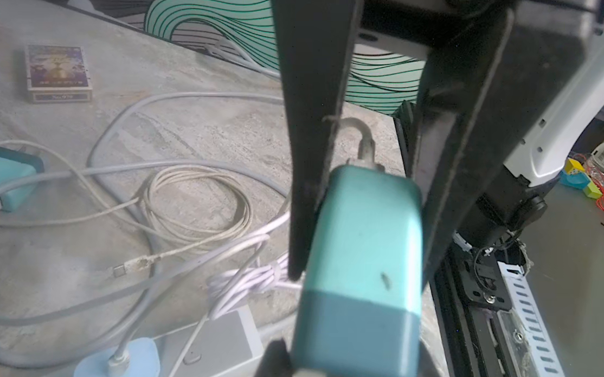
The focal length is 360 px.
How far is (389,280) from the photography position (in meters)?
0.088

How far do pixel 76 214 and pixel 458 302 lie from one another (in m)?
0.408

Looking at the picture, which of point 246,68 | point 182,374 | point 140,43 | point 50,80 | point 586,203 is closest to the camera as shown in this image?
point 182,374

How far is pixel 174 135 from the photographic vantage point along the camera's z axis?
18.35 inches

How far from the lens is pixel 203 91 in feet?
1.755

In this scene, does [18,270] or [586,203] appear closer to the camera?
[18,270]

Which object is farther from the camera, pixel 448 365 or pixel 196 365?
pixel 448 365

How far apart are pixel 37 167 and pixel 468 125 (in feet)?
1.327

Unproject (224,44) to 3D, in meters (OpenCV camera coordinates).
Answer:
(-0.138, -0.248, 0.658)

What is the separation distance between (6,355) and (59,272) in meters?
0.061

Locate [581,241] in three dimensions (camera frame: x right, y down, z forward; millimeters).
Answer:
(475, 84, 582)

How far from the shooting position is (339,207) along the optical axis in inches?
3.82

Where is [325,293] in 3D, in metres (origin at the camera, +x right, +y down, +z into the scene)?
(0.006, 0.022, 0.088)

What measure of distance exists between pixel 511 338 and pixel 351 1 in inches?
18.07

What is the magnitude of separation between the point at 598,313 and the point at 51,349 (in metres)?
0.627

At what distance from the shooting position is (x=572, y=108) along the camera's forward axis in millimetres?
316

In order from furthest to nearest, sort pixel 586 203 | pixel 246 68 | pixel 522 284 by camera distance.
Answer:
pixel 586 203 → pixel 246 68 → pixel 522 284

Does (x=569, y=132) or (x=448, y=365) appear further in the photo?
(x=448, y=365)

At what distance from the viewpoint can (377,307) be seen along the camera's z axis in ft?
0.283

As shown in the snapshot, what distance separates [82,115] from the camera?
1.460 feet

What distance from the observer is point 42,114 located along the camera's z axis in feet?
1.407

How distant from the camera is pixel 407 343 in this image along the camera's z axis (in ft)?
0.274

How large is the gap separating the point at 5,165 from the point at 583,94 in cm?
52.8
